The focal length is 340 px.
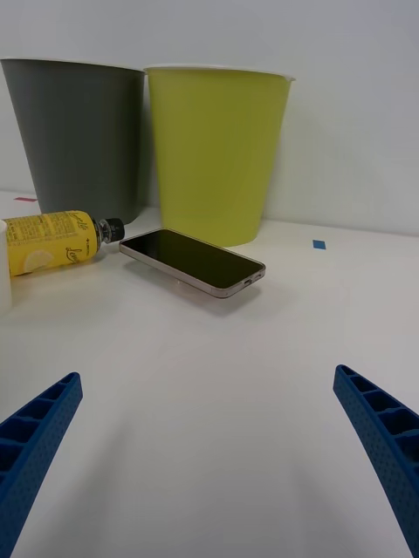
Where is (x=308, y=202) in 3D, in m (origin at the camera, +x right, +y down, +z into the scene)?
(0.185, -0.142, 0.630)

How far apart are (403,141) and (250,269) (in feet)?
1.31

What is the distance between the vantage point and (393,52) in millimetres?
498

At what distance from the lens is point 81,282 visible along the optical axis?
39.4 centimetres

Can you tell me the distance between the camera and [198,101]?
0.41m

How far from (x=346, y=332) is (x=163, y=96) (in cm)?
35.6

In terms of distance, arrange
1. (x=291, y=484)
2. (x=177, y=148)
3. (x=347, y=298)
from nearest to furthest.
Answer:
(x=291, y=484) → (x=347, y=298) → (x=177, y=148)

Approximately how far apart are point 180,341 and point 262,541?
0.548 ft

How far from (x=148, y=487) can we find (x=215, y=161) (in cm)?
38.2

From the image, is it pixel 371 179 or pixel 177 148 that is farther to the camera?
pixel 371 179

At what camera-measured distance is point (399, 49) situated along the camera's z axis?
49.5cm

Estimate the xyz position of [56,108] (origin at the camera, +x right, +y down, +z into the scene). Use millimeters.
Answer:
(-199, -224, 443)

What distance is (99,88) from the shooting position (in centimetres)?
44.4

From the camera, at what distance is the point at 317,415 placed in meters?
0.24

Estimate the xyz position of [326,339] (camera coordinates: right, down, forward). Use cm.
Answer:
(11.2, 5.7, 32.3)

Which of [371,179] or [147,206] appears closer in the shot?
[371,179]

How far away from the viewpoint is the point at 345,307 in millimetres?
378

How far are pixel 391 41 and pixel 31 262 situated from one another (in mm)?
578

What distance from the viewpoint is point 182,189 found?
0.48 m

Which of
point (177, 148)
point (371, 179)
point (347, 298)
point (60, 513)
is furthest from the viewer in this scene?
point (371, 179)

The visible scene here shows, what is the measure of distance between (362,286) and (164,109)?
0.34 metres

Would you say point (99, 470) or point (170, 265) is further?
point (170, 265)

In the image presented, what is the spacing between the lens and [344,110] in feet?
1.79
